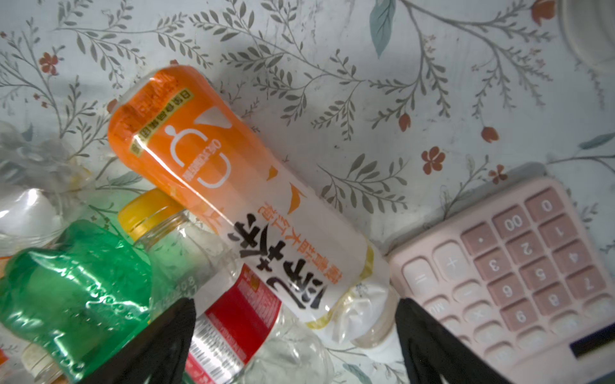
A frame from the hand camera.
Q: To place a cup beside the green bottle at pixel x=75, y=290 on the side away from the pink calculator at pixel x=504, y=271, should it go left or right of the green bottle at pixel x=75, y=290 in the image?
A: Left
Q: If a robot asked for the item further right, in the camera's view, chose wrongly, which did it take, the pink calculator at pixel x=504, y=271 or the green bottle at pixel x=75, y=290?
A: The green bottle
